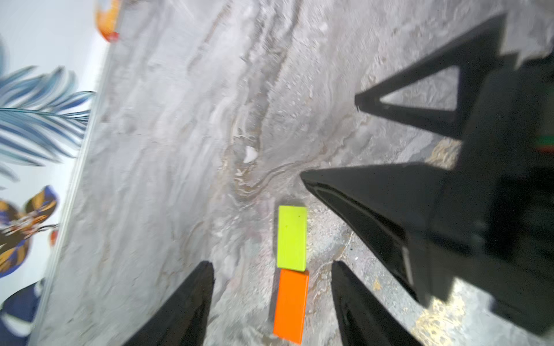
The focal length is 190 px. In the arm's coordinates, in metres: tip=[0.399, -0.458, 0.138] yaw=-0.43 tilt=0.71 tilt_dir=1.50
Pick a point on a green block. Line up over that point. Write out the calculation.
Green block: at (292, 238)
Going straight down, the gripper lands at: (303, 236)
Error right in the picture ≈ -0.012 m
Error up in the picture ≈ -0.002 m
Picture right, in the arm's axes = (cos(yaw), sin(yaw)) = (cos(-0.43), sin(-0.43)) = (0.909, -0.417)
Picture up, in the arm's axes = (-sin(yaw), cos(yaw)) = (0.417, 0.909)
Move = error right × picture right + error up × picture up = -0.012 × (0.909, -0.417) + (-0.002) × (0.417, 0.909) = (-0.012, 0.003) m
New position = tip + move = (0.399, -0.458) + (-0.012, 0.003) = (0.387, -0.455) m
Distance to move = √((-0.012)² + 0.003²) = 0.012 m
Already lined up (within 0.02 m)? 0.012 < 0.02, so yes
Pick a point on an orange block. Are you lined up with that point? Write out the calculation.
Orange block: at (290, 306)
Going straight down, the gripper lands at: (303, 236)
Error right in the picture ≈ -0.016 m
Error up in the picture ≈ -0.063 m
Picture right, in the arm's axes = (cos(yaw), sin(yaw)) = (cos(-0.43), sin(-0.43)) = (0.909, -0.417)
Picture up, in the arm's axes = (-sin(yaw), cos(yaw)) = (0.417, 0.909)
Move = error right × picture right + error up × picture up = -0.016 × (0.909, -0.417) + (-0.063) × (0.417, 0.909) = (-0.041, -0.051) m
New position = tip + move = (0.399, -0.458) + (-0.041, -0.051) = (0.358, -0.509) m
Distance to move = √((-0.041)² + (-0.051)²) = 0.065 m
Lined up (within 0.02 m)? 0.065 ≥ 0.02, so no
